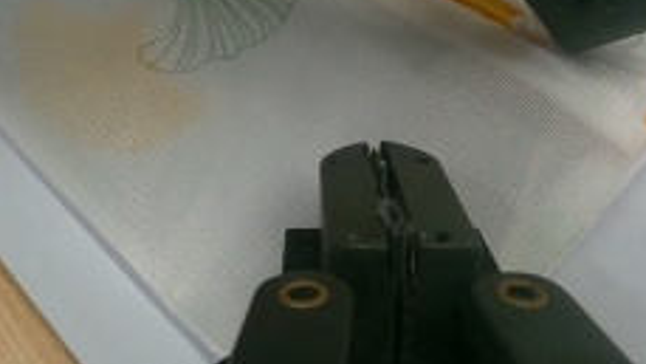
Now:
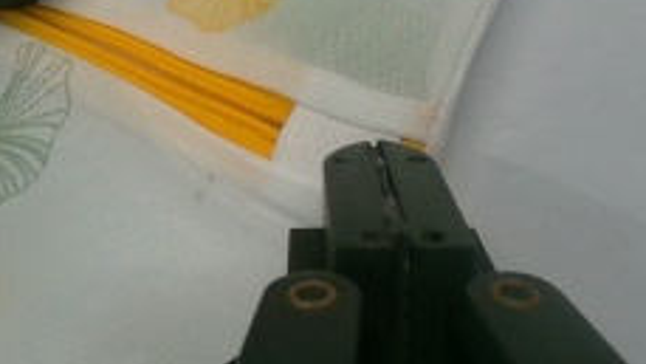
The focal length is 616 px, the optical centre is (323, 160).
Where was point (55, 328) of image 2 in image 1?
[284, 169]
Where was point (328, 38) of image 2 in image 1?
out of view
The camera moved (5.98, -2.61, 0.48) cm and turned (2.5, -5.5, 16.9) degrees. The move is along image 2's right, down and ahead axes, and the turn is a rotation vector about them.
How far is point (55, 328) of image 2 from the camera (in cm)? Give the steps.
Same point in image 1: (284, 169)
Lens distortion: small
With the camera's turn undone = (284, 169) rotated by (-2.5, 5.5, -16.9) degrees = (351, 198)
Shift in x = 351 - 55 = 296 px
Pixels from centre = 351 - 323 = 28 px
Depth = (focal length * move right - pixels from centre * move ahead) / shift = (616 * 5.98 - 28 * 0.48) / 296 = (3683.68 - 13.44) / 296 = 3670.24 / 296 = 12.4 cm
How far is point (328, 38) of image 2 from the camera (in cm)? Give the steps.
Same point in image 1: out of view, so can't triangulate
Depth ≈ 13.0 cm
